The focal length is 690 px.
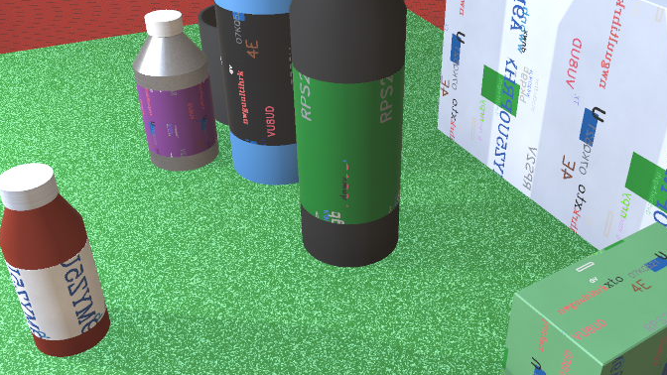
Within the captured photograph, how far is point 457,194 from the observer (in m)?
0.60

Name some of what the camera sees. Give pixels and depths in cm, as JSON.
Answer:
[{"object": "box", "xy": [618, 328], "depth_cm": 36.2}, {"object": "bottle", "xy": [175, 95], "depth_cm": 59.6}]

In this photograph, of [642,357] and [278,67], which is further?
[278,67]

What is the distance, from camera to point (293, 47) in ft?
1.48

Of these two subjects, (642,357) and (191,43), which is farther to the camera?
(191,43)

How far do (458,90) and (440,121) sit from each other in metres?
0.05

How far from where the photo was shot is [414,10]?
2860 mm

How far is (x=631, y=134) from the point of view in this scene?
46.6cm

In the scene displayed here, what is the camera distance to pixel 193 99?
1.986 feet

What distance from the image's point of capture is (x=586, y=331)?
0.36 meters

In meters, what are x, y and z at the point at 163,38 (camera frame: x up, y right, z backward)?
(0.125, -0.142, -0.586)

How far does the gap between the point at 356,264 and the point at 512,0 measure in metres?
0.24

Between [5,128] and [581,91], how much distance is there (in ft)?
1.81

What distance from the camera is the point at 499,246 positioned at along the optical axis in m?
0.54

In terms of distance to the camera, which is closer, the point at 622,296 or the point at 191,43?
the point at 622,296

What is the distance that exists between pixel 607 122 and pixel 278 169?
273 millimetres

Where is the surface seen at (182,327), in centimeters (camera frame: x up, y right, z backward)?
(-9.4, -10.1, -47.2)

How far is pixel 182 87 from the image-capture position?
595 mm
